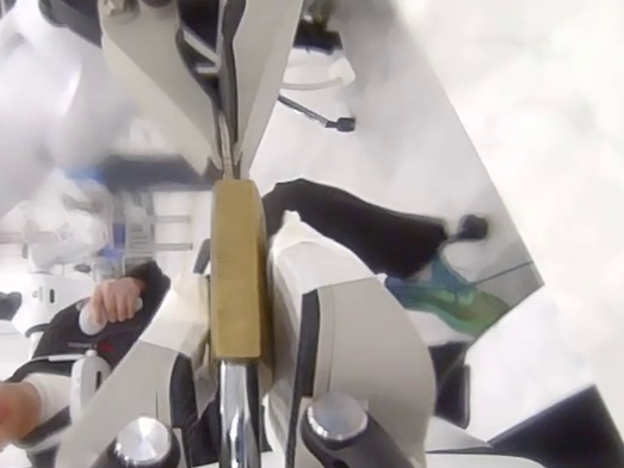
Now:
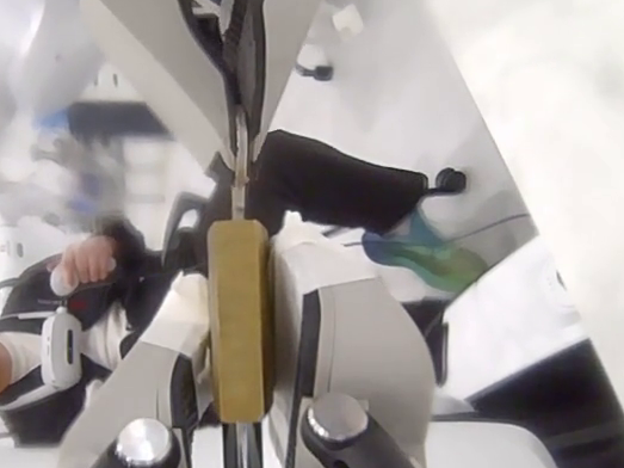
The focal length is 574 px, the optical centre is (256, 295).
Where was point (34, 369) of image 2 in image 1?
[62, 409]
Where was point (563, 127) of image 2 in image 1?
[555, 171]
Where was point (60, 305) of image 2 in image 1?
[89, 347]
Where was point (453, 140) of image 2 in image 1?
[473, 188]
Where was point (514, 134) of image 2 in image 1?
[512, 178]
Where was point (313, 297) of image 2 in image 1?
moved
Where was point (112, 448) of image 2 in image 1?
on the gripper
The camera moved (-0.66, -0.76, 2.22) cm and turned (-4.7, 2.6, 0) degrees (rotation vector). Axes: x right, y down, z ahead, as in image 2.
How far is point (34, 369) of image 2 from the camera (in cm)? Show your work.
Match in image 1: (62, 409)
Lens distortion: small
With the camera's turn undone = (62, 409) rotated by (4.7, -2.6, 0) degrees = (35, 362)
Parallax in y = 362 - 369 = -7 px, too small to triangulate
Estimated depth ~ 113.4 cm
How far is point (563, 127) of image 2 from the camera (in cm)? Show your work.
Match in image 1: (555, 171)
Lens distortion: too large to triangulate
Estimated depth ~ 27.2 cm
